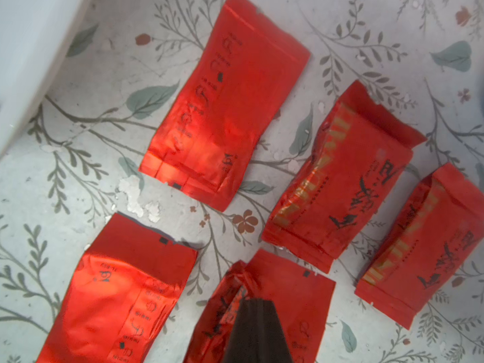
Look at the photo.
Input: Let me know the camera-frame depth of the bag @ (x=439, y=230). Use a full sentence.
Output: From the lens, the bag @ (x=439, y=230) is about 155 millimetres away.
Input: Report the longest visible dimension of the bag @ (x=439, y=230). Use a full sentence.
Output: The longest visible dimension of the bag @ (x=439, y=230) is 104 millimetres.
